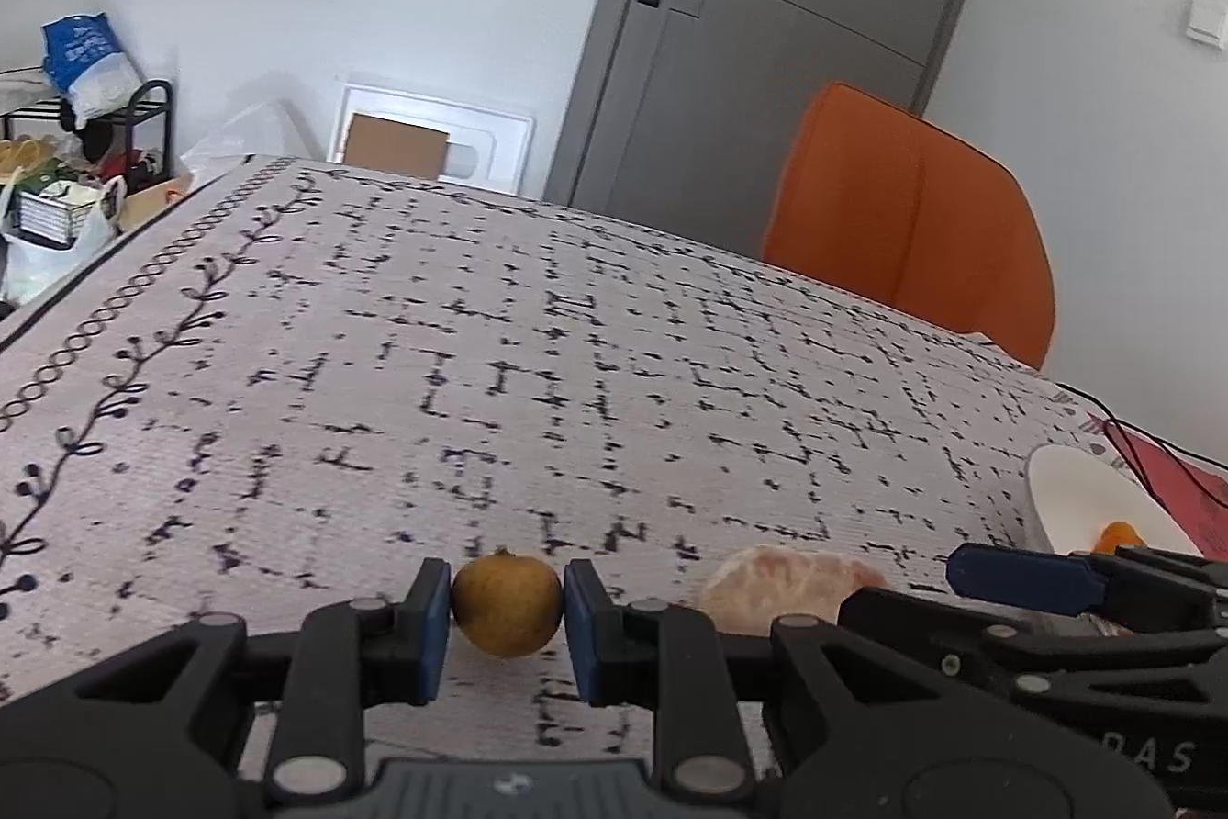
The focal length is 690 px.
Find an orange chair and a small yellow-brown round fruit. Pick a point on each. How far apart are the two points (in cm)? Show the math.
Orange chair: at (913, 215), depth ≈ 68.2 cm
Small yellow-brown round fruit: at (507, 605), depth ≈ 12.4 cm
Gap across the image ≈ 54.6 cm
Depth gap = 68.2 - 12.4 = 55.8 cm
Distance = √(gap across the image² + depth gap²) = √(54.6² + 55.8²) = 78.1 cm
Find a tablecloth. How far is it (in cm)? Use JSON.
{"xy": [427, 371], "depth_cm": 25.2}
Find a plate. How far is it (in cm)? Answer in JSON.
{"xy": [1088, 490], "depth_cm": 26.6}
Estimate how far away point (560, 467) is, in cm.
22.1
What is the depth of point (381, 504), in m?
0.19
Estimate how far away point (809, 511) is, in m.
0.24
